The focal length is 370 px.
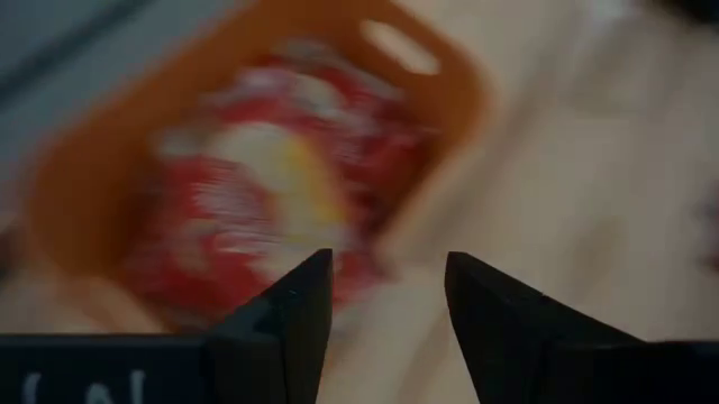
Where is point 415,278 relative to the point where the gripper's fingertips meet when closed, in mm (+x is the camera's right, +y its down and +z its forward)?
(35, 44, 204)

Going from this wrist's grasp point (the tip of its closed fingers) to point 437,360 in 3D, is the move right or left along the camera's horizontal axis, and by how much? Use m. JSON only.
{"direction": "right", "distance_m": 0.051}

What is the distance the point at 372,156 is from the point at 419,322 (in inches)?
5.62

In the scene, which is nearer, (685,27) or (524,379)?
(524,379)

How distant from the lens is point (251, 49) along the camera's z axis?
267 millimetres

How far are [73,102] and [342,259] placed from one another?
302 mm

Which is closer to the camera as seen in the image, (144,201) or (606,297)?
(144,201)

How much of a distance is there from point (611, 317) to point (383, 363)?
0.702 ft

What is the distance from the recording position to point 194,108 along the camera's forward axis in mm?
255

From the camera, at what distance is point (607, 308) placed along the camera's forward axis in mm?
328

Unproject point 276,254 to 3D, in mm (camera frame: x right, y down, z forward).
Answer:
(-50, 29, 215)

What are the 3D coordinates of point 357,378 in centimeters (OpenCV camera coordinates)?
(-0.3, 13.4, 28.1)

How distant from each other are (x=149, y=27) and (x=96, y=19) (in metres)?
0.052

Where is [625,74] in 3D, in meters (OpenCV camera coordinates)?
(0.317, -0.158, 0.433)

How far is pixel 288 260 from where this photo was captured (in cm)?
21.5

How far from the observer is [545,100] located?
0.402m

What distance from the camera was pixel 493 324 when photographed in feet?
0.252

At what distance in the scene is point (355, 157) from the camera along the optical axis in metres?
0.259

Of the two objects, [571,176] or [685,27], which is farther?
[685,27]

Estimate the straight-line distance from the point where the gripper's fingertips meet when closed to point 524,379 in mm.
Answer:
49

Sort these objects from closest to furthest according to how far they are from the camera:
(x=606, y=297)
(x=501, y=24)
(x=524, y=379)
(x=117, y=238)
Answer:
(x=524, y=379)
(x=117, y=238)
(x=606, y=297)
(x=501, y=24)

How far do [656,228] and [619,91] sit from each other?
0.168m

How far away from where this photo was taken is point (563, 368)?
5.6cm

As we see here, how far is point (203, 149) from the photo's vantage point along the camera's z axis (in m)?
0.230

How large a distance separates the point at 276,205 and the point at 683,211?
1.371 ft

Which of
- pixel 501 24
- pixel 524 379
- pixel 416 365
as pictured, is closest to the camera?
pixel 524 379

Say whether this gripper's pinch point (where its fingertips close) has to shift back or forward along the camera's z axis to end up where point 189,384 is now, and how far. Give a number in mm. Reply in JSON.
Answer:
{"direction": "back", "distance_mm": 75}
